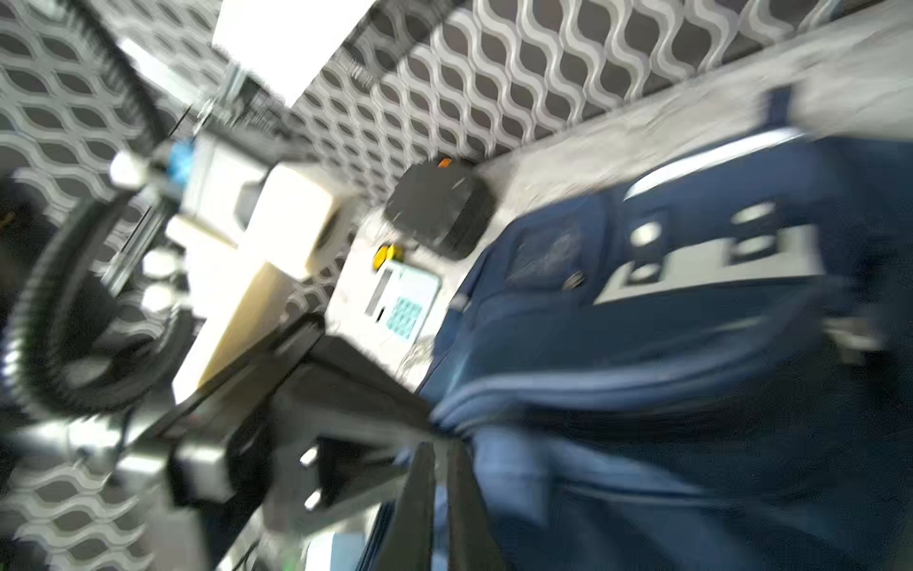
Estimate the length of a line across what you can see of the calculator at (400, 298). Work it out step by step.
True size: about 12.2 cm
Endpoints: (387, 329), (414, 267)
Apparent size = sqrt((414 - 387)^2 + (329 - 267)^2) = 68 px
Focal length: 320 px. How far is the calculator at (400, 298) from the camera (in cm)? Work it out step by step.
Distance from the camera = focal length * true size / apparent size = 320 * 12.2 / 68 = 57.4 cm
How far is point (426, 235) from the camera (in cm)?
52.9
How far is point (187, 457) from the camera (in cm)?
12.1
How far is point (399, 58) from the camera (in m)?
0.522
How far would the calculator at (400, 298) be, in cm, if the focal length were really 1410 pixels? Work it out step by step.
Distance from the camera = focal length * true size / apparent size = 1410 * 12.2 / 68 = 253.0 cm
